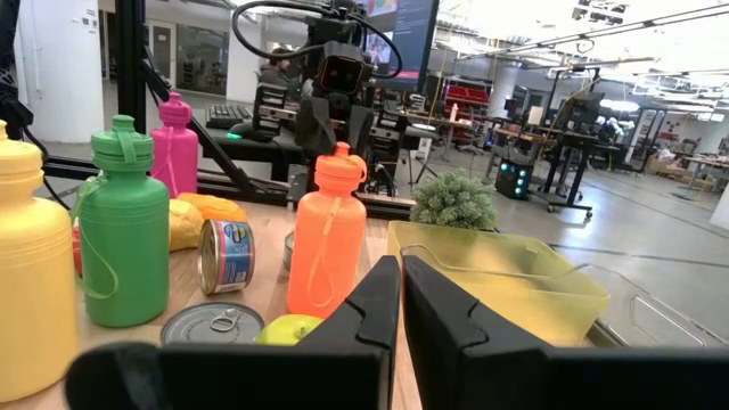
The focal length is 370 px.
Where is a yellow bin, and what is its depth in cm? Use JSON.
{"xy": [515, 284], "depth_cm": 42.6}
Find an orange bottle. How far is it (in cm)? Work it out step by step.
Position in the image: (333, 214)
Edge pixels: (297, 225), (363, 234)
Apparent size = √((363 - 297)² + (234 - 225)²) = 67 px
True size ≈ 7.0 cm
Distance = focal length × true size / apparent size = 370 × 7.0 / 67 = 38.7 cm
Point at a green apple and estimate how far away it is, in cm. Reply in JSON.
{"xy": [292, 326], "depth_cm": 29.9}
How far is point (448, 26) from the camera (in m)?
5.22
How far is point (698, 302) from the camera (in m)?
2.70
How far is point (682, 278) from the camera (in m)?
3.07
